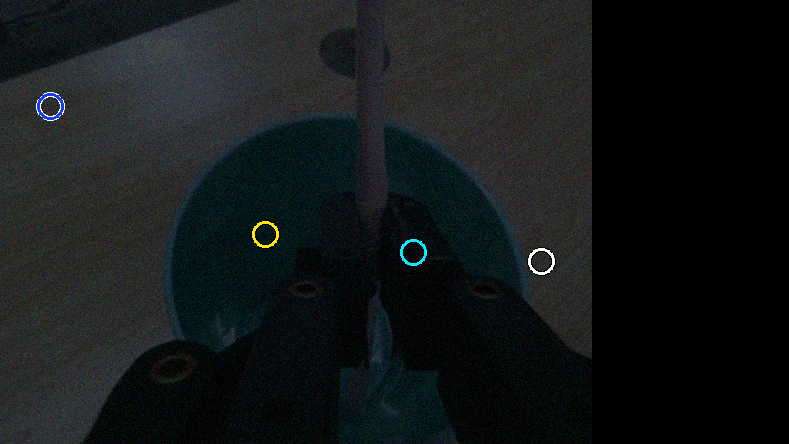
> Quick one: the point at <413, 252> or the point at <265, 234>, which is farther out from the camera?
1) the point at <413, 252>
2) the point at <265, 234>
2
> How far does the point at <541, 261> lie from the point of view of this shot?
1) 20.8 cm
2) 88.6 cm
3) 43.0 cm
1
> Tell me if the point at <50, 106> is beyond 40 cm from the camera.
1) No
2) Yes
1
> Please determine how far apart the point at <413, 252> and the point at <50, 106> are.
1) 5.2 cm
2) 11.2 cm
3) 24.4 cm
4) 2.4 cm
3
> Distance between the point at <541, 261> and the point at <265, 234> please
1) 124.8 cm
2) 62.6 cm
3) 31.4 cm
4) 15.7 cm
4
